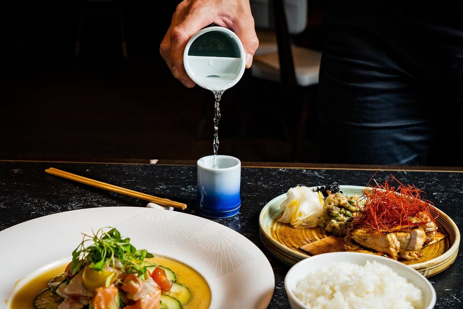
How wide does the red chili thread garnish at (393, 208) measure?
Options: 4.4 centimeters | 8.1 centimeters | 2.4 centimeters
8.1 centimeters
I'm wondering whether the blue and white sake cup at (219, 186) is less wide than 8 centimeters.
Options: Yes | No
Yes
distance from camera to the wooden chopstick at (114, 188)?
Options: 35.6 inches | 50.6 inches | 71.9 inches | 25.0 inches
35.6 inches
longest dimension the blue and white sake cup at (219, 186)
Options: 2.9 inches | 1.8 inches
2.9 inches
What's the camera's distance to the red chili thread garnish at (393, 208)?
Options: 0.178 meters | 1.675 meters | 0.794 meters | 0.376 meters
0.794 meters
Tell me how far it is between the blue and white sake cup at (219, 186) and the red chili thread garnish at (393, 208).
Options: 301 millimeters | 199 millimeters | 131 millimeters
199 millimeters
